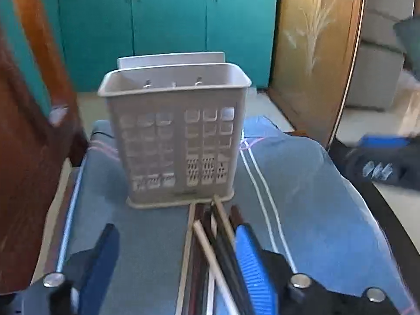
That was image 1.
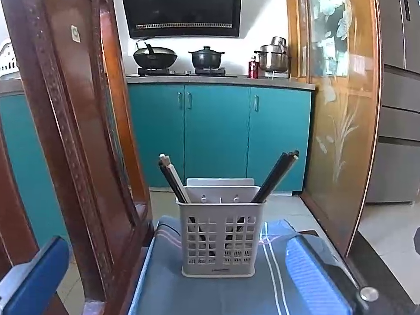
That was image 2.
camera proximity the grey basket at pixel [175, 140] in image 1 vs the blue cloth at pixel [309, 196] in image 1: the grey basket
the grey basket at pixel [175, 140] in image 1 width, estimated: 12.1 cm
